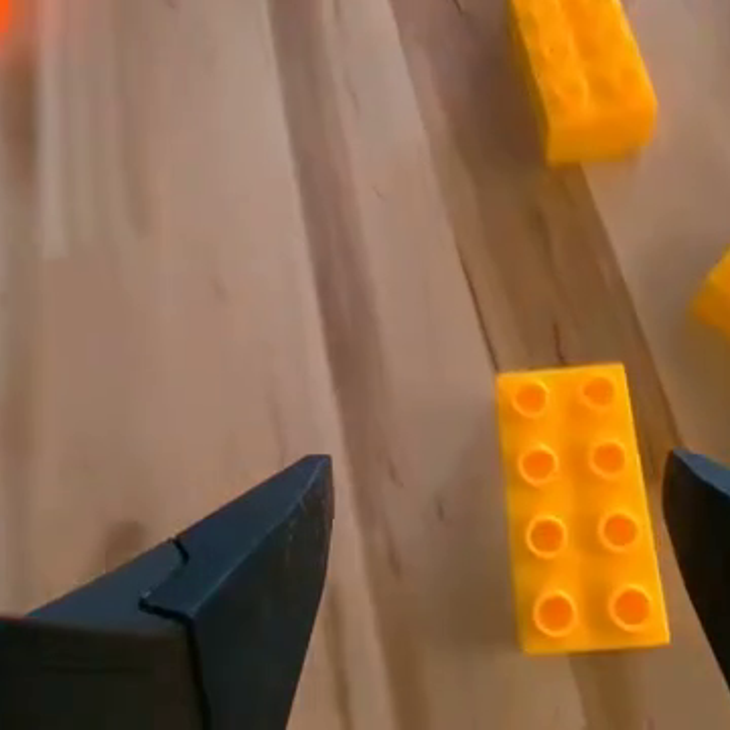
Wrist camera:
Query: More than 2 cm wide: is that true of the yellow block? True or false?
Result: True
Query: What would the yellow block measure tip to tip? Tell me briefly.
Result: Measured end to end, the yellow block is approximately 6.3 cm.
